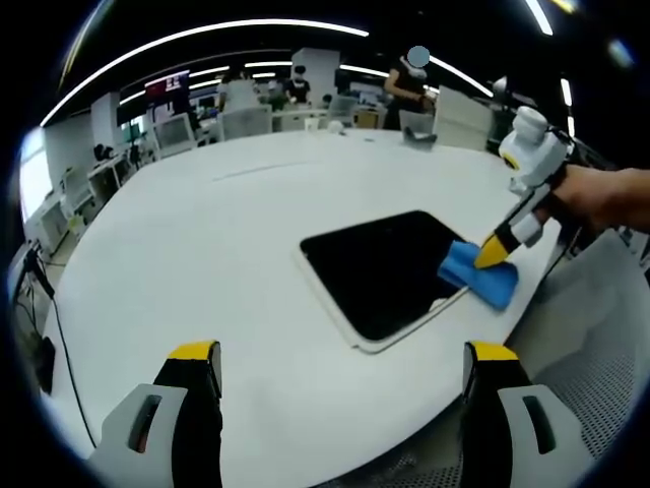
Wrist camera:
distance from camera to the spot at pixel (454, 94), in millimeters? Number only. 878
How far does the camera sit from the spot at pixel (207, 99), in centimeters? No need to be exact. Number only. 325
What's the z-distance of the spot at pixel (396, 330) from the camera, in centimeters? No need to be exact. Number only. 19
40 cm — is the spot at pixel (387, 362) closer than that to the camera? yes
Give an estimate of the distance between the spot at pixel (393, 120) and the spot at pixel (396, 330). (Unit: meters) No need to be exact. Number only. 1.76
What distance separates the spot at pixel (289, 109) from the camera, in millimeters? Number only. 2987
